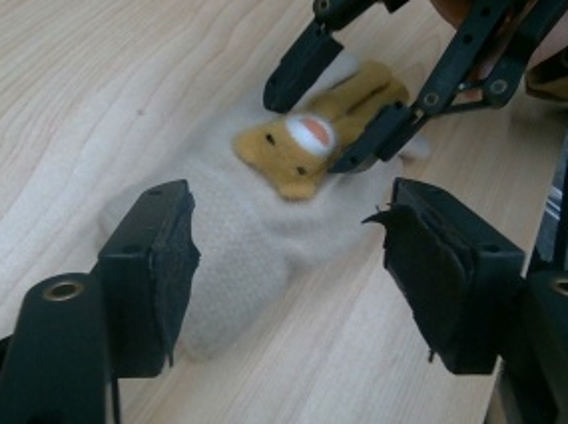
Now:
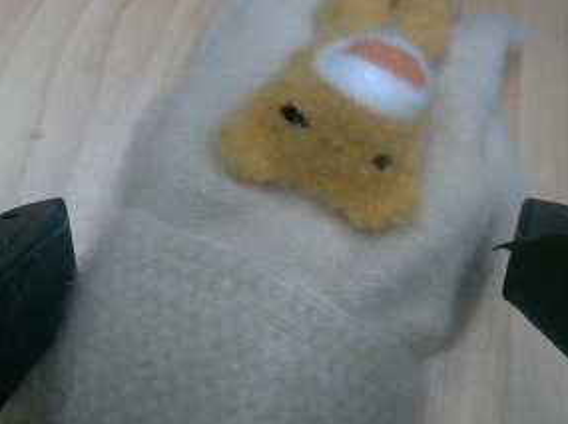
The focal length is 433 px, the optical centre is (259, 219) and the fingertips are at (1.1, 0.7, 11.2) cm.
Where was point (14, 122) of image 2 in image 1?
[132, 103]
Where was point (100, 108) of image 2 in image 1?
[180, 110]
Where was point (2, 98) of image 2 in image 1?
[129, 88]
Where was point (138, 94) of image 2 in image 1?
[204, 109]
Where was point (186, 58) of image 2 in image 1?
[233, 100]
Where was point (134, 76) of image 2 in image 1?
[203, 100]
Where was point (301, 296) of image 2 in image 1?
[247, 211]
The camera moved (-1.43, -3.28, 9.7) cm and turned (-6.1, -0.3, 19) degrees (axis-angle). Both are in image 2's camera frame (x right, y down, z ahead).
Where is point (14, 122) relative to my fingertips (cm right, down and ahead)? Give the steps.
Same point in image 1: (132, 103)
Lens distortion: small
With the camera's turn undone = (132, 103) rotated by (6.1, 0.3, -19) degrees = (91, 103)
Shift in x = 91 − 14 = 77 px
Pixels from centre = 91 − 259 = -168 px
Depth = (focal length × move right − pixels from centre × move ahead) ÷ shift = (433 × (-1.43) − (-168) × 9.7) ÷ 77 = (-619.19 − (-1629.6)) ÷ 77 = 1010.41 ÷ 77 = 13.1 cm
Right of the camera = (x − centre x) × depth ÷ focal length = (14 − 259) × 13.1 ÷ 433 = -7.4 cm
Down from the camera = (y − centre y) × depth ÷ focal length = (122 − 219) × 13.1 ÷ 433 = -2.9 cm
From the fingertips = (right, down, depth) − fingertips = (-7.4, -2.9, 13.1) − (1.1, 0.7, 11.2) = (-8.5, -3.6, 1.9) cm
Would closing now pinch that exact spot? no
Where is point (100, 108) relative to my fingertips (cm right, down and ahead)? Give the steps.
Same point in image 1: (180, 110)
Lens distortion: small
With the camera's turn undone = (180, 110) rotated by (6.1, 0.3, -19) degrees = (140, 93)
Shift in x = 140 − 100 = 40 px
Pixels from centre = 140 − 259 = -119 px
Depth = (focal length × move right − pixels from centre × move ahead) ÷ shift = (433 × (-1.43) − (-119) × 9.7) ÷ 40 = (-619.19 − (-1154.3)) ÷ 40 = 535.11 ÷ 40 = 13.4 cm
Right of the camera = (x − centre x) × depth ÷ focal length = (100 − 259) × 13.4 ÷ 433 = -4.9 cm
Down from the camera = (y − centre y) × depth ÷ focal length = (108 − 219) × 13.4 ÷ 433 = -3.4 cm
From the fingertips = (right, down, depth) − fingertips = (-4.9, -3.4, 13.4) − (1.1, 0.7, 11.2) = (-6.0, -4.1, 2.2) cm
Would closing now pinch that exact spot? no
